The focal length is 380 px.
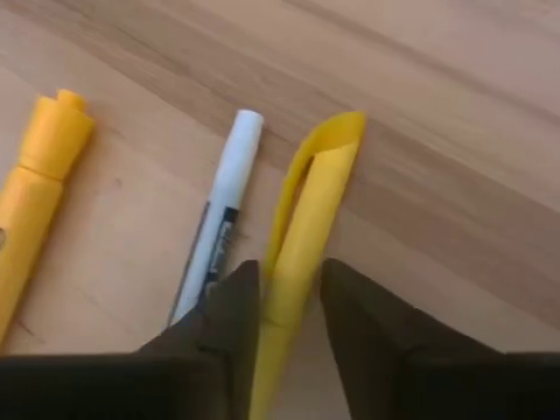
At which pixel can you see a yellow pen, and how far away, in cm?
(298,222), 10.0 cm

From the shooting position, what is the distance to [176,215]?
0.361ft

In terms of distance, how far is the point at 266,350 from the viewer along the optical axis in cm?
9.7

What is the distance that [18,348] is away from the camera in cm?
11.2

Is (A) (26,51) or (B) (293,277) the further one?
(A) (26,51)

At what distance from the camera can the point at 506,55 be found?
10.3 cm

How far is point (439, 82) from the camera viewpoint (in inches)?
4.10

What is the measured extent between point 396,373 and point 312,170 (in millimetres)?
55

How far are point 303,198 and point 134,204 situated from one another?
2.02 inches

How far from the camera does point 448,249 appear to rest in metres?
0.099

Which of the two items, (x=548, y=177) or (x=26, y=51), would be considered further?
(x=26, y=51)

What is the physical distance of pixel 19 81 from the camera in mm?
123

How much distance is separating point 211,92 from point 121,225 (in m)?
0.048

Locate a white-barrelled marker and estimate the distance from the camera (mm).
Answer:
(217, 222), 102 mm

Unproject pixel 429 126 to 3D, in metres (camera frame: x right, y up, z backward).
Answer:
(0.040, 0.022, -0.103)

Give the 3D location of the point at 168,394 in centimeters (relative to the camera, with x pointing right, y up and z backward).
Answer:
(-1.0, -1.7, -3.5)

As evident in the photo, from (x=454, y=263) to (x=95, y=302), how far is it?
0.334 feet

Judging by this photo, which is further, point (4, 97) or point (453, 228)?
point (4, 97)

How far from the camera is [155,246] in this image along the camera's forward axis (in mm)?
110

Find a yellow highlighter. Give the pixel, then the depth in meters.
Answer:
(13, 233), 0.106 meters
